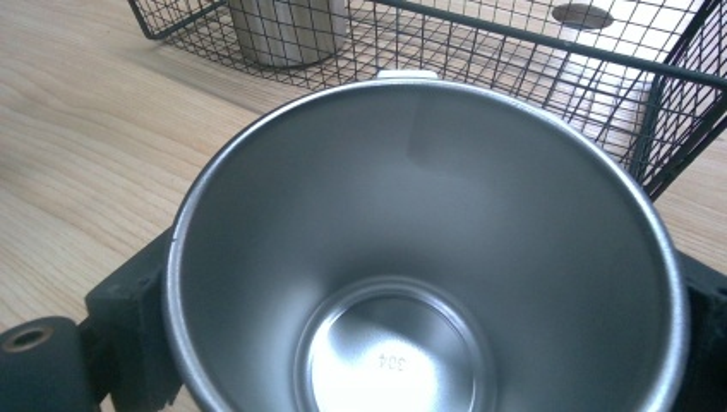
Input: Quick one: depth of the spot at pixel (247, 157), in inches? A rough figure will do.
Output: About 3 in.
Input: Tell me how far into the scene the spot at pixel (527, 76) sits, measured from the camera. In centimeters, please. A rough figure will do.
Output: About 26 cm.
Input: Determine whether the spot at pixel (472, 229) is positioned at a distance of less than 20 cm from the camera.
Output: Yes.
